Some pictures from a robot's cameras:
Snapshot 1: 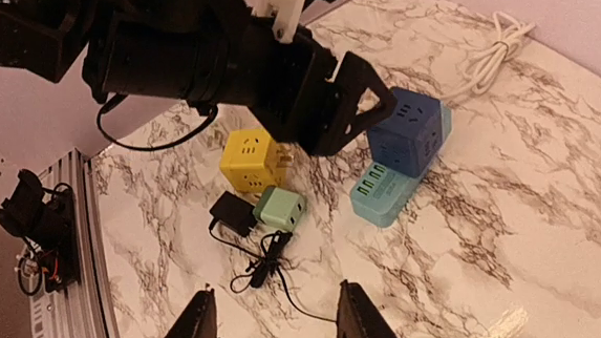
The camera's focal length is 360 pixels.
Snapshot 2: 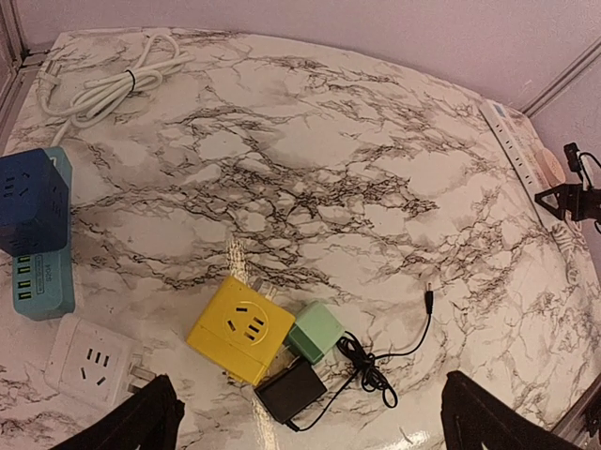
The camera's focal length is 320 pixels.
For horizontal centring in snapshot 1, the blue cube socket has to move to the left.
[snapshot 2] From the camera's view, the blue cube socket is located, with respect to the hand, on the left.
